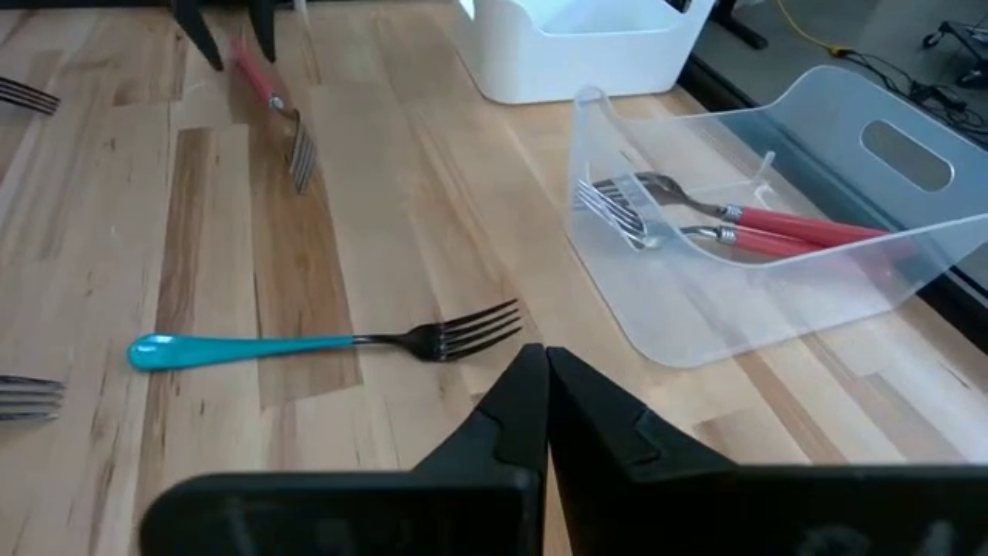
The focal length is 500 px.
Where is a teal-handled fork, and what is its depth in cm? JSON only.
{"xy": [448, 340], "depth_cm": 24.4}
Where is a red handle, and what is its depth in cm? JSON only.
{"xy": [822, 232], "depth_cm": 29.7}
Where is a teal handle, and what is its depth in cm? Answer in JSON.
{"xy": [159, 352], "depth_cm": 22.2}
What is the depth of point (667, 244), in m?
0.209
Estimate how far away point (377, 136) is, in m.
0.356
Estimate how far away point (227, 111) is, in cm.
36.0
